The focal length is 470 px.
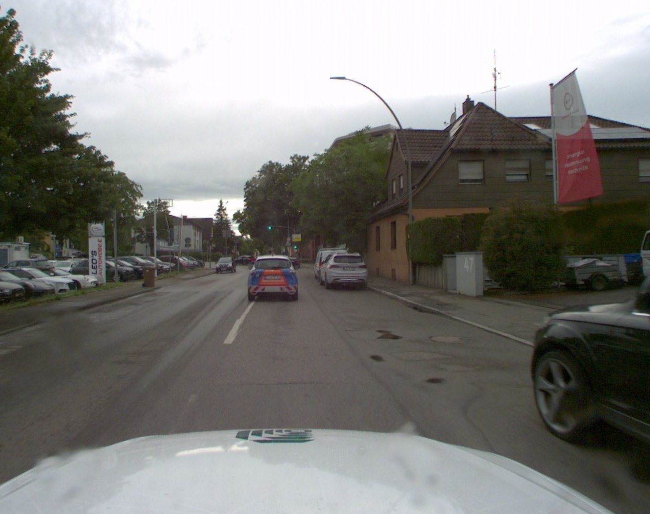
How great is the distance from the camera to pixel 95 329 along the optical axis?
9.95 m

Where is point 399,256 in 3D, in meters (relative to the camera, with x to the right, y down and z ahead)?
(3.72, -0.05, 24.87)

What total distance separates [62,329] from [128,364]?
485cm

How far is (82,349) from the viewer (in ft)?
25.6

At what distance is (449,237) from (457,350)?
38.5 ft

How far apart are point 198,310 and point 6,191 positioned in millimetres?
5815

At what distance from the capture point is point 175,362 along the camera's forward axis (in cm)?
669

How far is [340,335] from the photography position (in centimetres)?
897

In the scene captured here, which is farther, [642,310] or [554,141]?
[554,141]

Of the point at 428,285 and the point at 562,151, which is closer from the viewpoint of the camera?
the point at 562,151

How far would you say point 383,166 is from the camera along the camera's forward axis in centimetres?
3335

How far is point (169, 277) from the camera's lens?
111ft

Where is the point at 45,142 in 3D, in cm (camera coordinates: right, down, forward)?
(-779, -314, 1205)

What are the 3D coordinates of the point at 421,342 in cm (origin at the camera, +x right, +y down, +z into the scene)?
(163, 147, 841)

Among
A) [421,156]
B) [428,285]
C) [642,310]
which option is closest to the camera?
[642,310]

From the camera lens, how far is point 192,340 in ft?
27.4

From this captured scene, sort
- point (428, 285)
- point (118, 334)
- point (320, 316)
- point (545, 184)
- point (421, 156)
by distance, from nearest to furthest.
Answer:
point (118, 334) < point (320, 316) < point (428, 285) < point (545, 184) < point (421, 156)

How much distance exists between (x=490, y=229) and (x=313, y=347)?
11150 mm

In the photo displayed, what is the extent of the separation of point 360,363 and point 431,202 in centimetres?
1769

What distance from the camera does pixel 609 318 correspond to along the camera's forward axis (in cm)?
376

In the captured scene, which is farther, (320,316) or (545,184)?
(545,184)

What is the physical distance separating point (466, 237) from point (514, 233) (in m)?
3.35

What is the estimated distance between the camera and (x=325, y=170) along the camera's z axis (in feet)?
102
